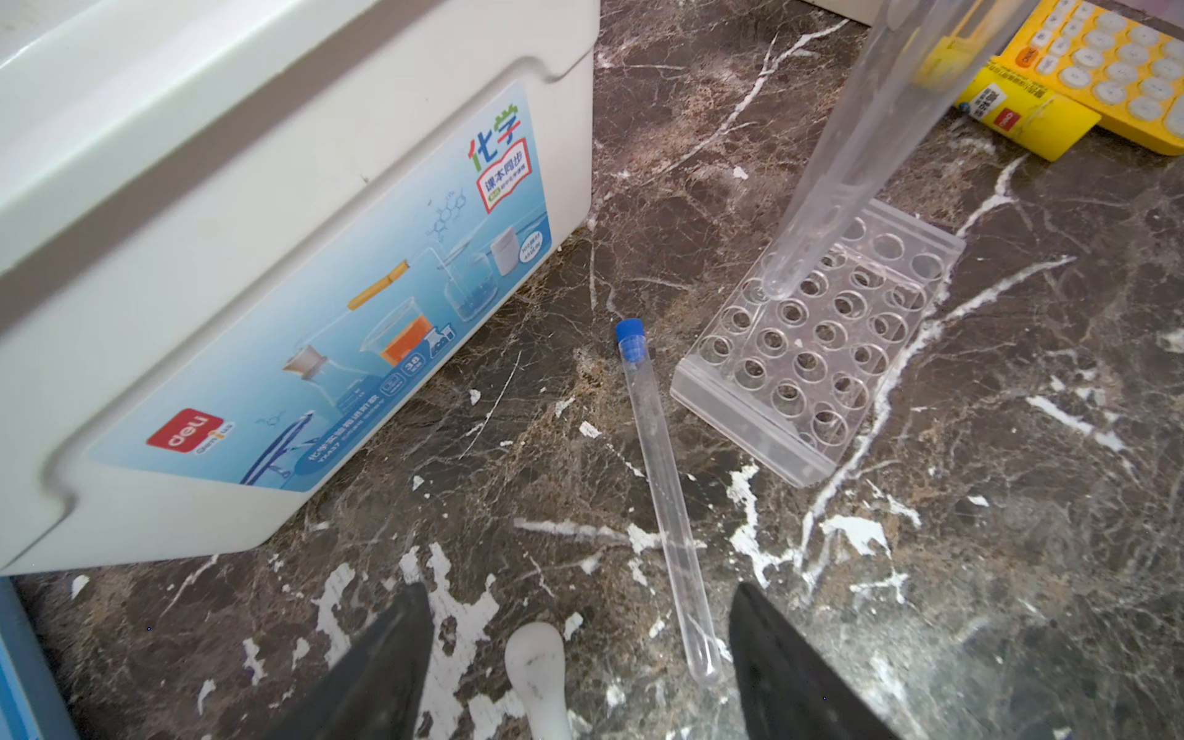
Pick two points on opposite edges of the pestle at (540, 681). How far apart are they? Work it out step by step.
Real size ≈ 2.1 cm
Opposite edges: (512, 684), (565, 679)
Apparent size = sqrt((565 - 512)^2 + (684 - 679)^2) = 53 px
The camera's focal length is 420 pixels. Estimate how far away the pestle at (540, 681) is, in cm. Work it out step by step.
Depth = focal length * real size / apparent size = 420 * 2.1 / 53 = 16.6 cm
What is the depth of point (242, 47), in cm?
8.3
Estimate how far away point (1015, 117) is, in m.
0.247
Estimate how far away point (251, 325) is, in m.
0.133
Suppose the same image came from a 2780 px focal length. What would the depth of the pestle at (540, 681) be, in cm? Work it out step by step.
Depth = focal length * real size / apparent size = 2780 * 2.1 / 53 = 110.2 cm
